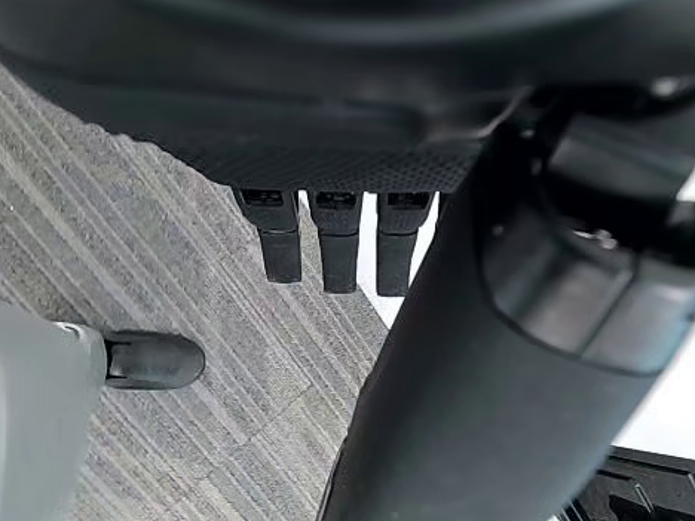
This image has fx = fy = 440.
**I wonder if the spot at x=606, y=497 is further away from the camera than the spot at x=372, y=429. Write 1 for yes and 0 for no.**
1

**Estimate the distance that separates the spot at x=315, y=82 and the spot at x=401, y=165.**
3.3cm.

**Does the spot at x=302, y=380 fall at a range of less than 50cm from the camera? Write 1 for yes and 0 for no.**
0

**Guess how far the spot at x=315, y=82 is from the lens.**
5.0cm.

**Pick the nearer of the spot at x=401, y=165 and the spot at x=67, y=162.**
The spot at x=401, y=165.

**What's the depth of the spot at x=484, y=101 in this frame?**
5.0cm.

